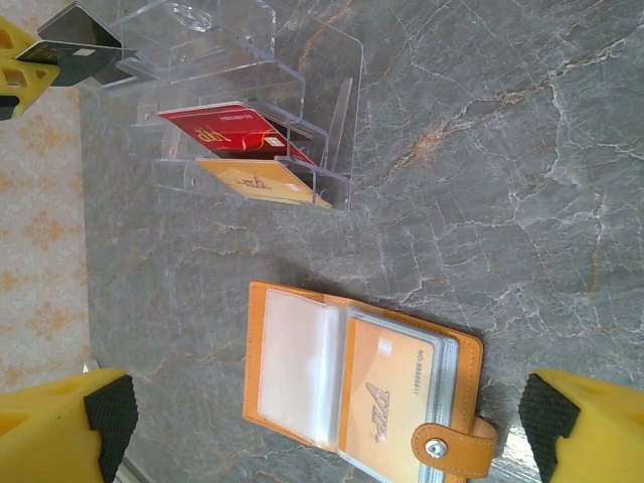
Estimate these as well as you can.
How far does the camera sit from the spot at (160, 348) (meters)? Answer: 0.428 meters
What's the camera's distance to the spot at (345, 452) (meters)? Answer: 0.238 meters
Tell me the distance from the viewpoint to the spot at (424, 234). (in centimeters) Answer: 21.1 centimeters
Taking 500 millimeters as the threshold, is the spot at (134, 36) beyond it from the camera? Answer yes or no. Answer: no
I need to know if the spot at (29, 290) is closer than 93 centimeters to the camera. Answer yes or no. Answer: yes
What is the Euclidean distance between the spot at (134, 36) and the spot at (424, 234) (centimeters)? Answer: 21.3 centimeters
